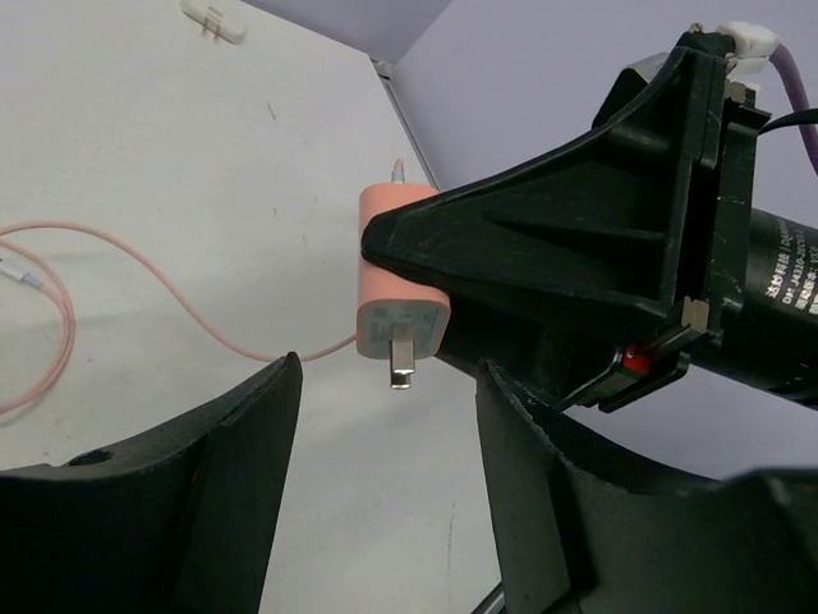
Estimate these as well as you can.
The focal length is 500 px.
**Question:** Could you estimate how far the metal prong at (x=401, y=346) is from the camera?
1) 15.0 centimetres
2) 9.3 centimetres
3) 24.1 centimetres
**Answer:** 1

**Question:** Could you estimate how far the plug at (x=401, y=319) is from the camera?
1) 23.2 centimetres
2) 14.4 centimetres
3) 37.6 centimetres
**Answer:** 2

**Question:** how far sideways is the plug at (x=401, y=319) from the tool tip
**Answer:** 0.4 centimetres to the right

